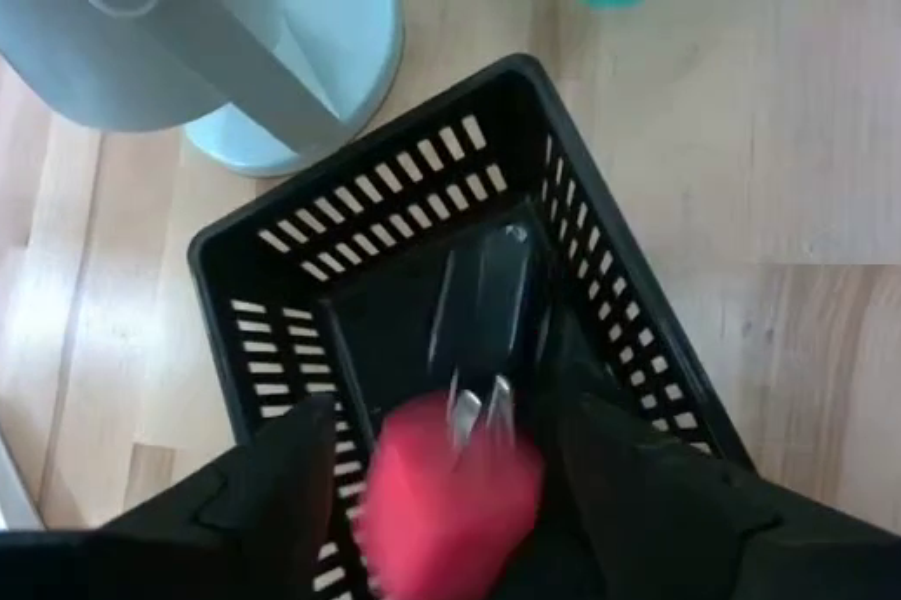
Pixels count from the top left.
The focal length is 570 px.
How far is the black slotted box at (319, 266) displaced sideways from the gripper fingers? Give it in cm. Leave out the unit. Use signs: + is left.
4
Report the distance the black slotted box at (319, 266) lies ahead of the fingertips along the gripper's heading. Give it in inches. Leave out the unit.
3
